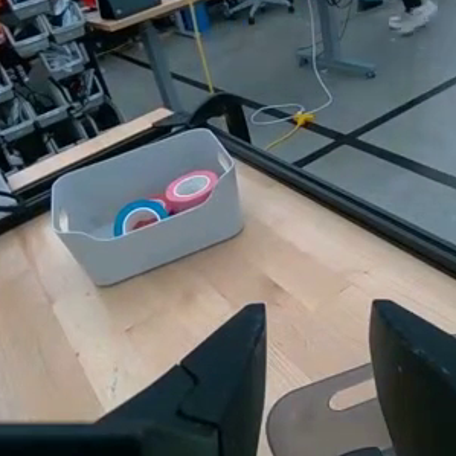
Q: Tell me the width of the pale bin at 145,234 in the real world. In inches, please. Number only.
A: 7.1
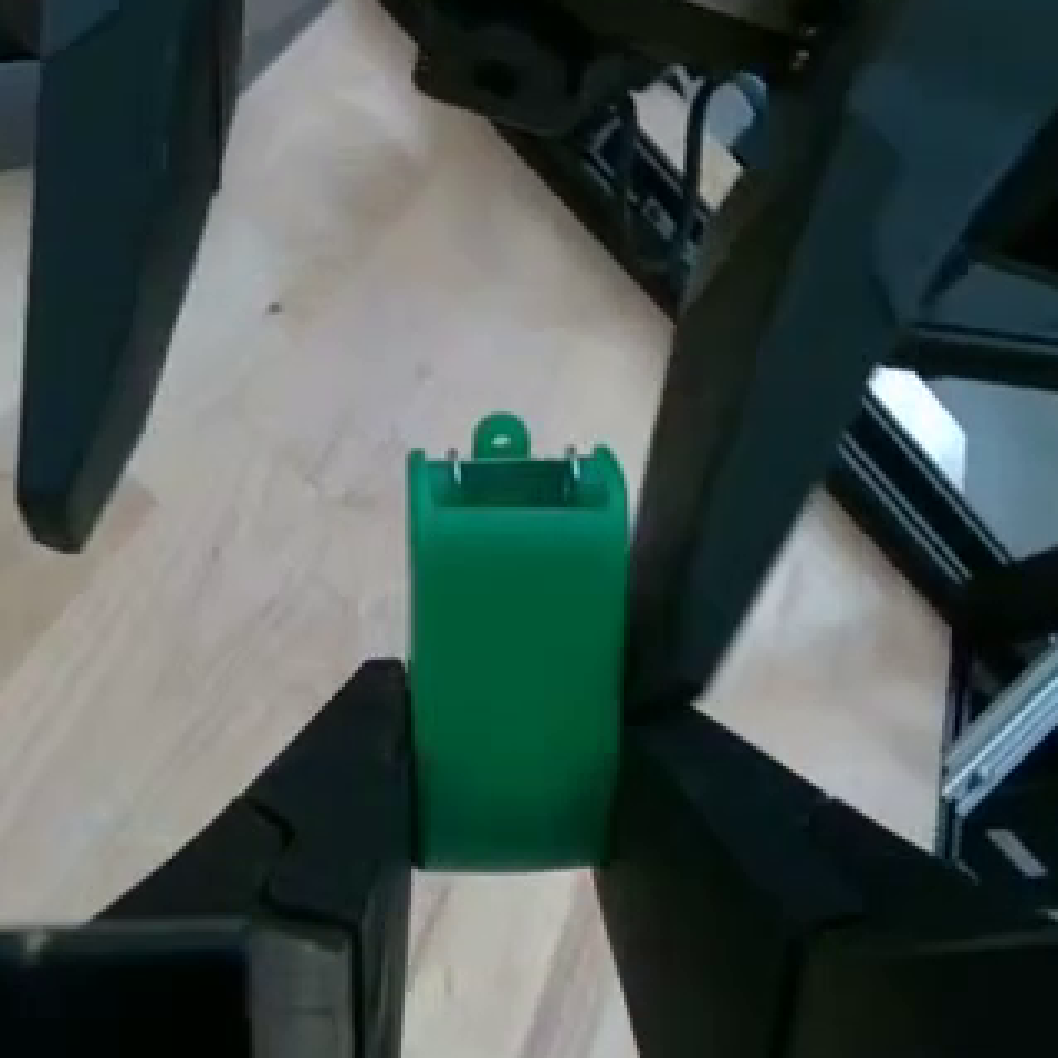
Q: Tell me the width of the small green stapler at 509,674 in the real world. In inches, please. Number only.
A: 0.7
